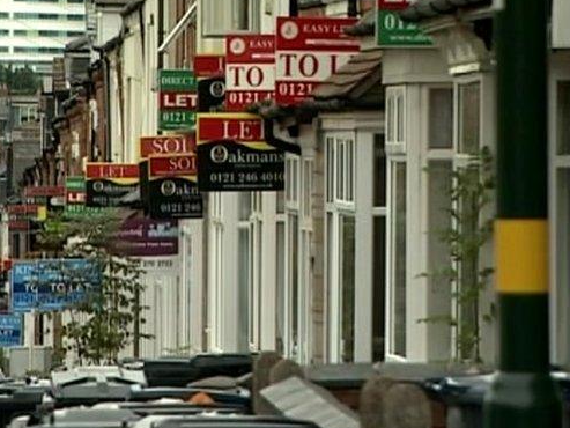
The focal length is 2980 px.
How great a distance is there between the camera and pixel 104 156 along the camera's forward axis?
65.5 m

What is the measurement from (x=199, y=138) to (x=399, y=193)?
30.7 ft

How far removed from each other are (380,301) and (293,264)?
5.56 m

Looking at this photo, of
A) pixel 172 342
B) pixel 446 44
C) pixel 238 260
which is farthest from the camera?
pixel 172 342

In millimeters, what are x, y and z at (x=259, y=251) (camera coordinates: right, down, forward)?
(-319, 472, 37441)

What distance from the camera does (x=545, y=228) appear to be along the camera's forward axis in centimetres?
903

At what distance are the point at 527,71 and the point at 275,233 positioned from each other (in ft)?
88.3

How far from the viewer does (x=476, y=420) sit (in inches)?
577

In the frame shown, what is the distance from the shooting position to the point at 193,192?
140ft

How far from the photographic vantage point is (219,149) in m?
34.5

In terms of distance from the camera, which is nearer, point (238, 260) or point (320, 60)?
point (320, 60)

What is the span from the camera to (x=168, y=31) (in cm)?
5266

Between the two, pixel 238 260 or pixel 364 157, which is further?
pixel 238 260

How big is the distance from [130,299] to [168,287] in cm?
163

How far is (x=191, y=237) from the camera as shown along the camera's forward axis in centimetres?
4657

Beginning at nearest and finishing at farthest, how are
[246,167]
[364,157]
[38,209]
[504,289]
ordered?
[504,289] < [364,157] < [246,167] < [38,209]

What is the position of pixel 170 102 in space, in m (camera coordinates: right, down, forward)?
(-1.61, -1.57, 41.94)

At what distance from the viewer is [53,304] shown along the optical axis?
158 feet

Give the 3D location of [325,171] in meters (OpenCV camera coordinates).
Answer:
(0.41, -0.43, 30.57)

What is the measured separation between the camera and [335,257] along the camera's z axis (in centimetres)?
2952

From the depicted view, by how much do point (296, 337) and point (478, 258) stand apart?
11.8 m

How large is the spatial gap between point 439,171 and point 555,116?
4285 millimetres

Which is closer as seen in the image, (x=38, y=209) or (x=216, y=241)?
(x=216, y=241)
